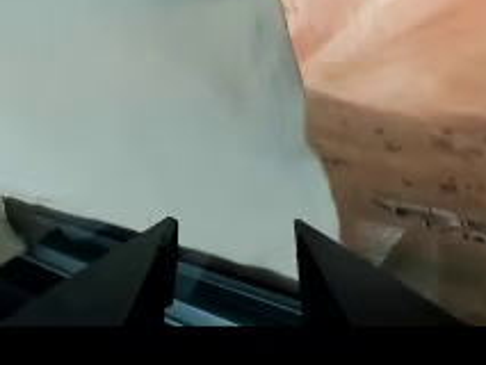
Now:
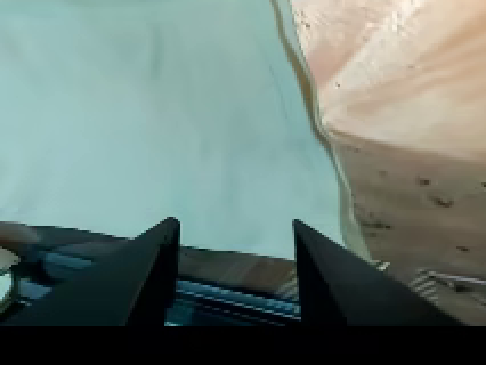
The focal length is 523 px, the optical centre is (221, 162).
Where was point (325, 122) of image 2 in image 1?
moved
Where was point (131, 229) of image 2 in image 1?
[137, 223]
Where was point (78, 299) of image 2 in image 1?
on the gripper
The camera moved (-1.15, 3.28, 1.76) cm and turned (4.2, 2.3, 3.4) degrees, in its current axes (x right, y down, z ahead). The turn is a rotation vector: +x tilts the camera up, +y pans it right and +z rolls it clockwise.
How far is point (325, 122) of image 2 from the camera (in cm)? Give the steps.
Match in image 1: it moved, so can't triangulate
Estimated depth ≈ 25.3 cm
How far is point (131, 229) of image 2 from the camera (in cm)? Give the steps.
Match in image 1: (137, 223)
Lens distortion: small
With the camera's turn undone = (137, 223) rotated by (-4.2, -2.3, -3.4) degrees = (119, 268)
Parallax in y = 268 - 229 = 39 px
Pixels from centre = 268 - 162 = 106 px
Depth = (focal length × move down - pixels from centre × move ahead) / parallax = (523 × 3.28 - 106 × 1.76) / 39 = (1715.44 - 186.56) / 39 = 1528.88 / 39 = 39.2 cm
